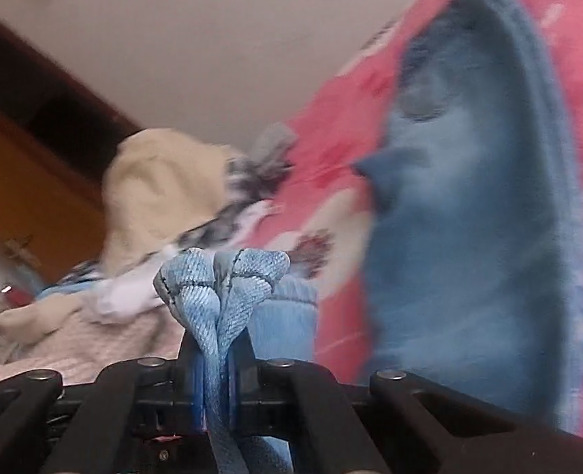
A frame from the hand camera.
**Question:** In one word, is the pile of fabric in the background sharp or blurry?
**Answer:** Blurry

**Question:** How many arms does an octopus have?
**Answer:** An octopus has eight arms.

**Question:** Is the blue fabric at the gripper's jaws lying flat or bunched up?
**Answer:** Bunched up

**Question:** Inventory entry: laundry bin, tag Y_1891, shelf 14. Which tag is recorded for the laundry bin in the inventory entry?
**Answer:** The laundry bin's tag is Y_1891.

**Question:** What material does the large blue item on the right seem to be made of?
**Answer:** Denim

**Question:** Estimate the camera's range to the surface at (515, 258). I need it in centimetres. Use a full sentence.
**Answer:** In this image, the depth of the surface at (515, 258) is roughly 27.8 centimetres.

